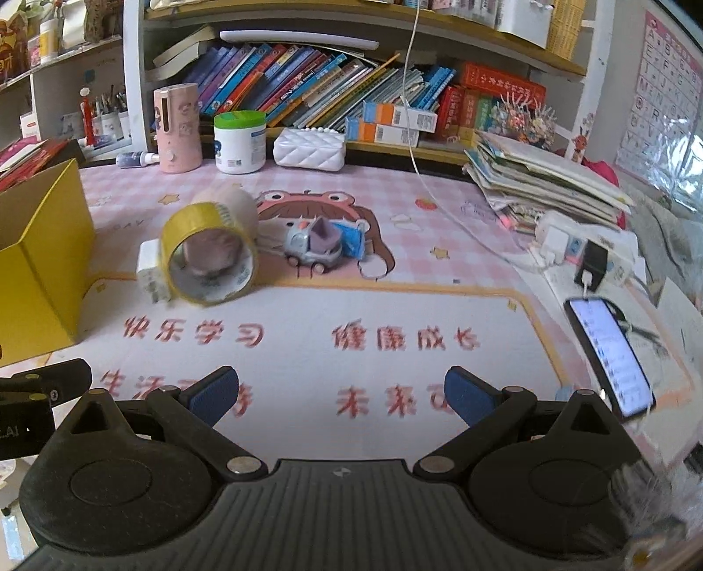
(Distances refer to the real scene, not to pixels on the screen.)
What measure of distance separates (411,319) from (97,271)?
36.3cm

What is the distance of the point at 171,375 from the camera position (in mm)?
238

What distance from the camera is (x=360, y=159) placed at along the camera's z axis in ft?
2.050

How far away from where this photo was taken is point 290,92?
1.933 ft

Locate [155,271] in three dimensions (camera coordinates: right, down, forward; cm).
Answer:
(-17.0, -1.9, 27.0)

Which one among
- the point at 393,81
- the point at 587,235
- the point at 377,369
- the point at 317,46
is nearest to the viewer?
the point at 377,369

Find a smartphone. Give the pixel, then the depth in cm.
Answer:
(610, 356), 25.9 cm

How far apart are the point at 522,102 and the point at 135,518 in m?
0.819

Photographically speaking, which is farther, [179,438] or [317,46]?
[317,46]

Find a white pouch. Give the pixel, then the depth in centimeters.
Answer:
(309,146), 52.4 centimeters

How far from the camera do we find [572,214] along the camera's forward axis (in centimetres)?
44.0

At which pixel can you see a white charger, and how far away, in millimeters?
(151,268), 266 millimeters

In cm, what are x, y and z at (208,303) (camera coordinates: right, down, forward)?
(-12.4, 1.1, 29.6)

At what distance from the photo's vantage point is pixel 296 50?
20.98 inches

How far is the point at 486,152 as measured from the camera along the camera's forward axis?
1.641 feet

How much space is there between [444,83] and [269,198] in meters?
0.453

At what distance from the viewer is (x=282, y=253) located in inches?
14.58

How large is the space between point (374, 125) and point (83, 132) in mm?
856

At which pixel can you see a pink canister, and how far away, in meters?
(177, 128), 0.477 meters

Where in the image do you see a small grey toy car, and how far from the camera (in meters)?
[314,244], 0.337 meters

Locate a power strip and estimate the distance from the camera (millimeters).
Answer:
(620, 267), 359 millimeters

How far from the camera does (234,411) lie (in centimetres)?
22.3

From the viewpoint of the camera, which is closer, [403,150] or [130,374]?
[130,374]
